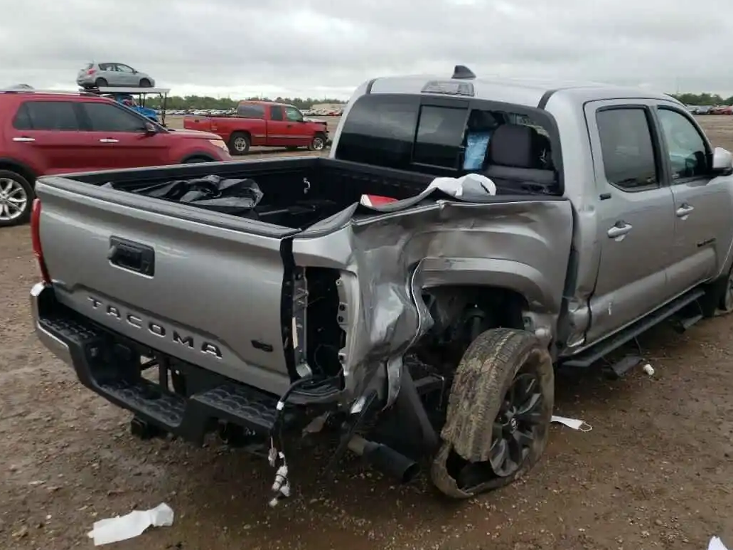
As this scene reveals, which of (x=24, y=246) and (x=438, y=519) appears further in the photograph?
(x=24, y=246)

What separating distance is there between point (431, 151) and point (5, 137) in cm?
747

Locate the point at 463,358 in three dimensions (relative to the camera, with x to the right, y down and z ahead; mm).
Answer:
(436, 372, 3181)

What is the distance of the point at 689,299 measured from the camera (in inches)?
207

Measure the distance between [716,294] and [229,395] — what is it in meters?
4.54

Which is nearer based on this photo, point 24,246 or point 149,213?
point 149,213

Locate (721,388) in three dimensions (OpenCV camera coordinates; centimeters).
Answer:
(232, 74, 462)

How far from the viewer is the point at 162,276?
2760mm

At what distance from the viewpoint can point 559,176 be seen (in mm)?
3644

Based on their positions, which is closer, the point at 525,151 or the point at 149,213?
the point at 149,213

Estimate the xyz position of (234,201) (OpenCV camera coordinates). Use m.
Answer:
(-0.70, -0.39, 3.76)

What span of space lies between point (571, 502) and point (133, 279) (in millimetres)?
2233

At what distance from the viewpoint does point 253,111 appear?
71.5ft

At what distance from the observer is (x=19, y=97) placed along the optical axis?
32.3ft

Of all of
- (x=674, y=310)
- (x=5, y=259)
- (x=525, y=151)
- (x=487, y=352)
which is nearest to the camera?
(x=487, y=352)

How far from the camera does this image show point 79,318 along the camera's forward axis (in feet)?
11.2

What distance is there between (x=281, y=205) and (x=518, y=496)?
2.29 metres

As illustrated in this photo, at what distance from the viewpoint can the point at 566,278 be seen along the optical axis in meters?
3.67

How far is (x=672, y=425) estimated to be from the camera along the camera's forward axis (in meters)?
4.12

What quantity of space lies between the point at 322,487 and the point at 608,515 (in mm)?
1342

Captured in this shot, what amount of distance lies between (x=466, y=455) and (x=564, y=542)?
59 cm

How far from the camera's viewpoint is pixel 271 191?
456 cm

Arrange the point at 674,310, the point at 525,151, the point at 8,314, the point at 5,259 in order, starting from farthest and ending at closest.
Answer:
1. the point at 5,259
2. the point at 8,314
3. the point at 674,310
4. the point at 525,151
